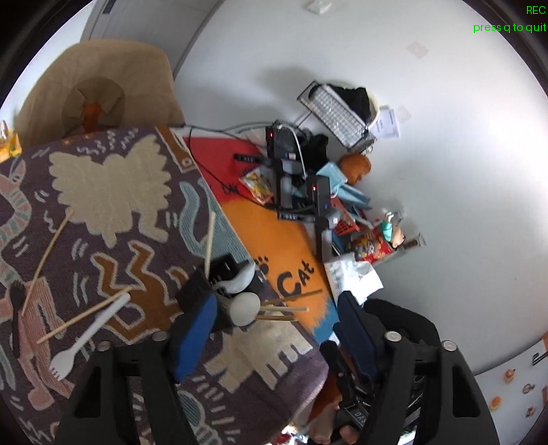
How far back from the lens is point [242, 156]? It's roughly 48.0 centimetres from the lens.
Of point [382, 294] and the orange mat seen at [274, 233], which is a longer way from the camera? Point [382, 294] is the farther one.
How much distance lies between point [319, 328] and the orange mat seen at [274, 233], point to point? About 24.3 centimetres, straight-line.
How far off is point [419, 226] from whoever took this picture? Looks like 59.7 centimetres.
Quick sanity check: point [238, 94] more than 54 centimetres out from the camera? Yes.
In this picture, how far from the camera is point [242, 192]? Estimated at 49.3 centimetres.
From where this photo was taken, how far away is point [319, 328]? That's 43.3 centimetres.
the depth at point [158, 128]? It's roughly 41.3 centimetres from the lens.
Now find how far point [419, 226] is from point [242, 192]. Straight line: 58.2 centimetres.
